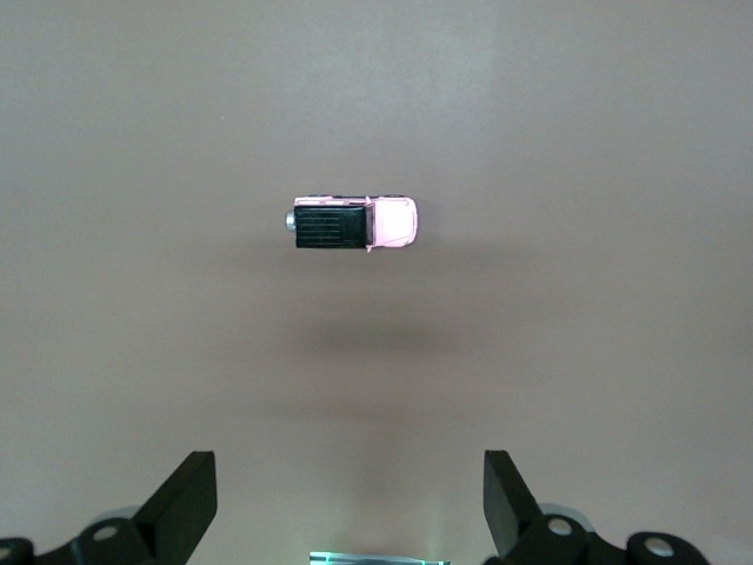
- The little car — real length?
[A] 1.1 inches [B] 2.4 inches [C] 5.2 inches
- [C] 5.2 inches
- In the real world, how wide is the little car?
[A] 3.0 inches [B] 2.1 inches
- [B] 2.1 inches
